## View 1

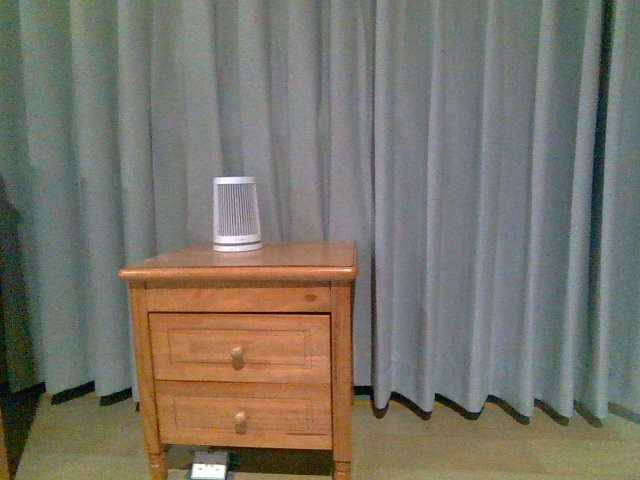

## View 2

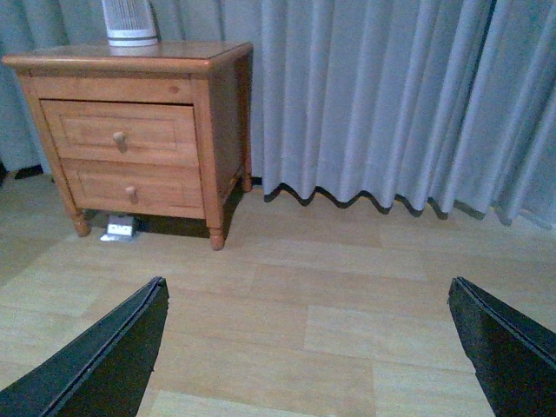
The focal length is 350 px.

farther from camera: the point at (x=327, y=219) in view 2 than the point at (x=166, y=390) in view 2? yes
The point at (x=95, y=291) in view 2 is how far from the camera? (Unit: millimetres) 849 mm
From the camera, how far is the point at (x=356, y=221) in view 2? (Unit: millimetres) 1134 mm
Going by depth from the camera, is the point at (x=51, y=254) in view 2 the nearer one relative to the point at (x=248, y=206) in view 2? yes
